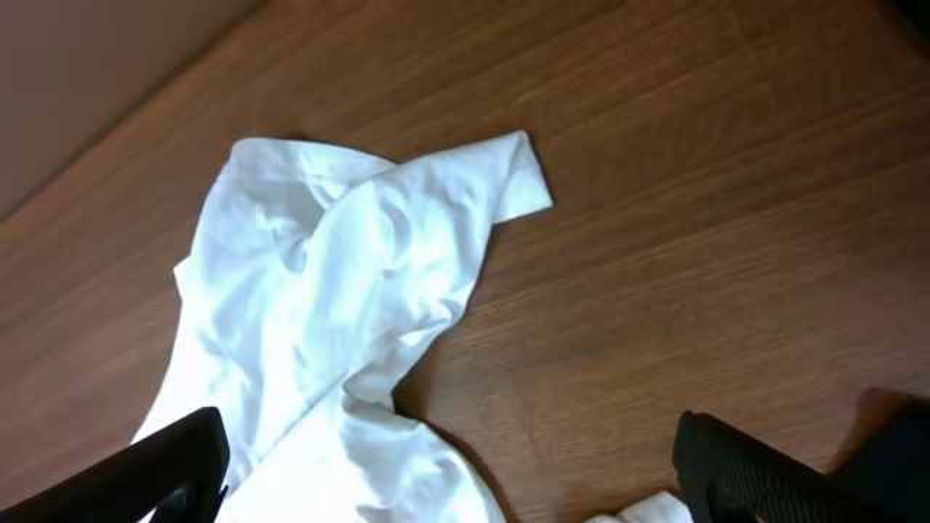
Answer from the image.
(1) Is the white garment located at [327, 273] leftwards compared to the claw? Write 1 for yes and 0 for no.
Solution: 1
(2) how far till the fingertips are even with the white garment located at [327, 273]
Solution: The white garment located at [327, 273]: 20 centimeters.
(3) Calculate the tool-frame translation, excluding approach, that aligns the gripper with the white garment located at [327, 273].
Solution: Move the gripper 9 centimeters to the left and 6 centimeters down.
